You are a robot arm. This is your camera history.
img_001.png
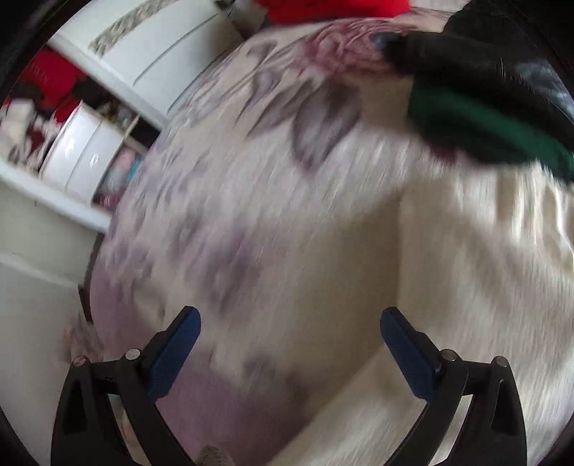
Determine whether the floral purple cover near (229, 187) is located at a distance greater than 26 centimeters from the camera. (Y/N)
Y.
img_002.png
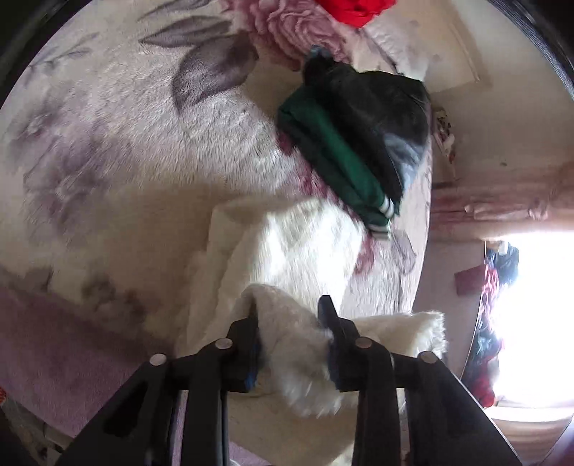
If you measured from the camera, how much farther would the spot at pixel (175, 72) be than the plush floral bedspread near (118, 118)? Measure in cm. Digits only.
3.3
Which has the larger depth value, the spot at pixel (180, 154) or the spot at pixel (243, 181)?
spot at pixel (243, 181)
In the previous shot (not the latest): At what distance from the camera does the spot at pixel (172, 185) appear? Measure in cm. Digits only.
45.7
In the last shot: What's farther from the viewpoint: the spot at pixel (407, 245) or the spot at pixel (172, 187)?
spot at pixel (407, 245)
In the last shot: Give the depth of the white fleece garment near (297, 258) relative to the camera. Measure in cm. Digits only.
24.0
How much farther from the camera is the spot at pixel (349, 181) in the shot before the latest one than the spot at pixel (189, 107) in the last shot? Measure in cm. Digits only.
6.1
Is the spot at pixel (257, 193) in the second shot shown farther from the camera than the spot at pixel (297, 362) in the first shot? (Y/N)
Y.
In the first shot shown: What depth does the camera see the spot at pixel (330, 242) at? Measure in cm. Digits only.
25.8
